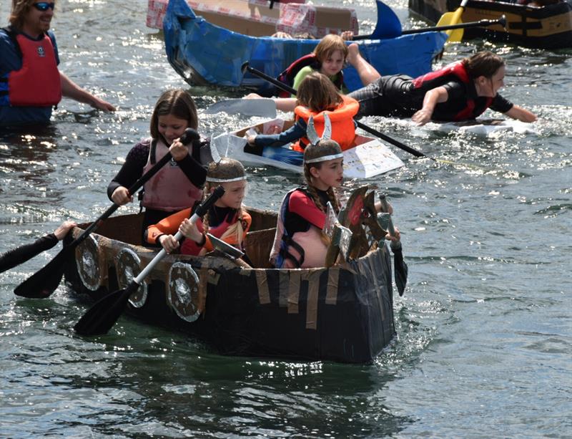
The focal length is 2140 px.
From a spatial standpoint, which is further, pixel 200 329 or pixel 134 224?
pixel 134 224

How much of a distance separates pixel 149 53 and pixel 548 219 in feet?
49.1

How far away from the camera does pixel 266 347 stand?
1045 cm

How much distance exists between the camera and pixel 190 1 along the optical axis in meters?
31.9

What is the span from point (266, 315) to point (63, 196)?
702cm

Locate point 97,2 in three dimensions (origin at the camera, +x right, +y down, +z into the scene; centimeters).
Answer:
(-340, -390, 3850)

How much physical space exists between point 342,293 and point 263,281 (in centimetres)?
41

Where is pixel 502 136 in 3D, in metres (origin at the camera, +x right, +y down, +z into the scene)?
(2.12, -0.81, 20.92)

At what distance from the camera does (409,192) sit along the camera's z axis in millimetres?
17734

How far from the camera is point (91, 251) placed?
465 inches

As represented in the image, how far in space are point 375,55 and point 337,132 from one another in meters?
7.48

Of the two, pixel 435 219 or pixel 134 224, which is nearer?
pixel 134 224

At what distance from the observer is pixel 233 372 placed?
1041 centimetres

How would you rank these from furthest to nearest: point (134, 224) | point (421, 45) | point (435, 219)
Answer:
point (421, 45), point (435, 219), point (134, 224)

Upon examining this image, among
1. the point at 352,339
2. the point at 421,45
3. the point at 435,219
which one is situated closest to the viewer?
the point at 352,339

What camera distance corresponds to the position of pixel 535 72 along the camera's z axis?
2794cm

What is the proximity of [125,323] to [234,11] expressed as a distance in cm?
1988

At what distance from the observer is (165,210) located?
12219 mm

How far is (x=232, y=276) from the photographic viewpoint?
407 inches

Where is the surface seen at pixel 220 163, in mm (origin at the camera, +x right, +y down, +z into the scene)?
(-330, -282, 10789)

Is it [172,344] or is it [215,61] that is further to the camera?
[215,61]

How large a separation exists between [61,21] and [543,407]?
25.9 m

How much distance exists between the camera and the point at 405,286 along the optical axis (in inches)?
496
